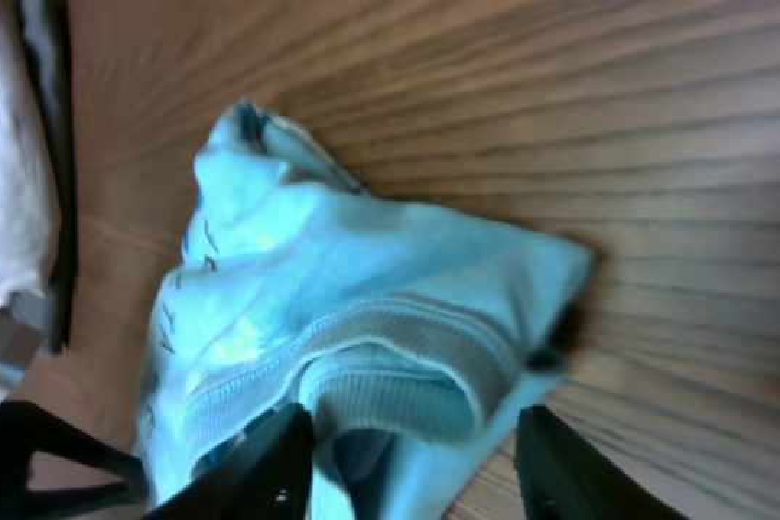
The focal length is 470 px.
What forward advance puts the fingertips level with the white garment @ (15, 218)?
0.280 m

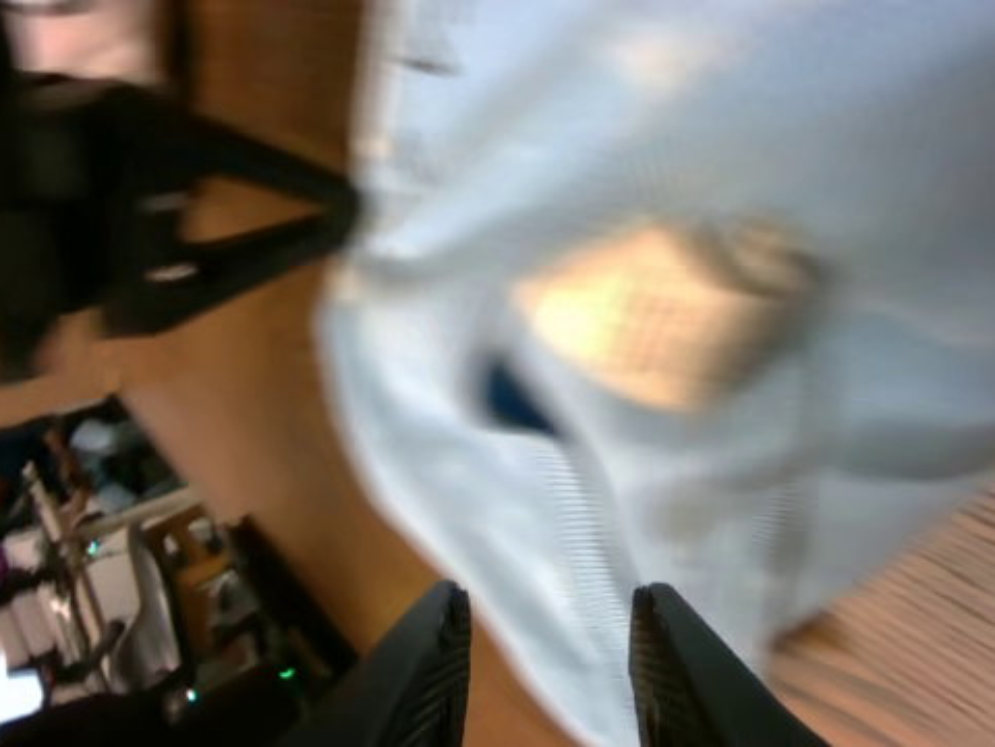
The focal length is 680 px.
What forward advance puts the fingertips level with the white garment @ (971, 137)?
0.045 m

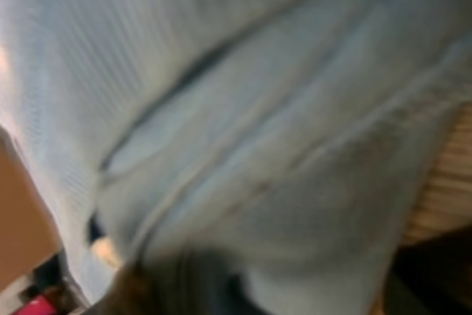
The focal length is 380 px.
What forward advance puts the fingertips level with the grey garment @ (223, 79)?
0.006 m

